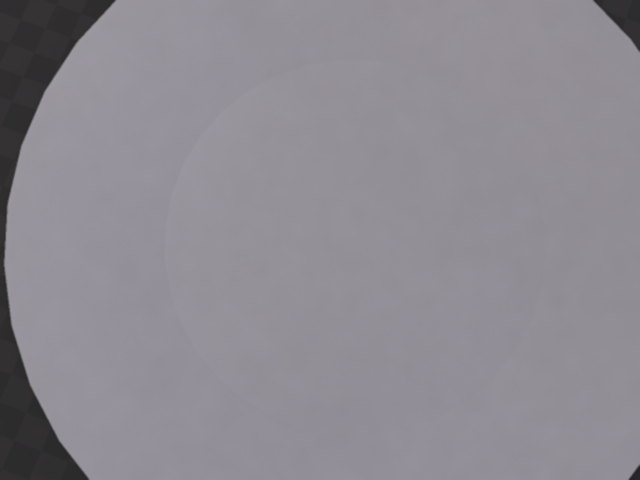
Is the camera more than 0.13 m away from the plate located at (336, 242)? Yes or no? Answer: yes
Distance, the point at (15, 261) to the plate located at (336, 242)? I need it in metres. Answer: 0.099
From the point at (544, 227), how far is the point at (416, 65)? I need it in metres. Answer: 0.068
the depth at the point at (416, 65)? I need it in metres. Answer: 0.289
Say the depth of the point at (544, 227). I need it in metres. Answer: 0.280
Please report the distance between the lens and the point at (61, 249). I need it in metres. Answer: 0.267
